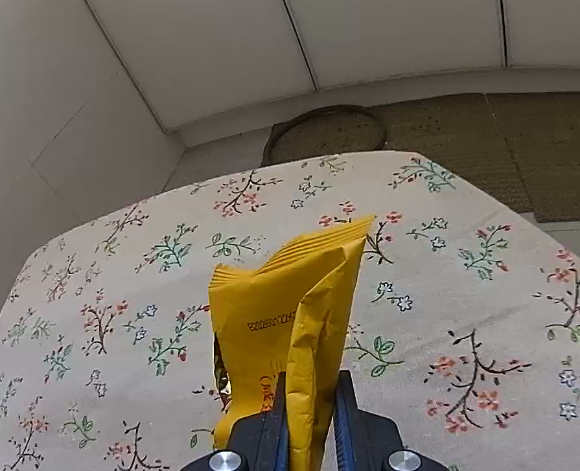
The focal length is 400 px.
Between pixel (x=165, y=372) and pixel (x=255, y=151), how far is it (centimeters)?
Answer:
Just about 72.8 centimetres.
Compute the depth of pixel (x=201, y=236) in camera coordinates. In centimeters, please.
Answer:
Somewhere near 29.7 centimetres.
What's the distance to pixel (x=365, y=286) from the camera position (centimeters)?
Answer:
Looks like 22.7 centimetres.
What's the distance between pixel (x=556, y=68) and pixel (x=249, y=210) (centimeters)?
Answer:
Straight line: 75.6 centimetres.
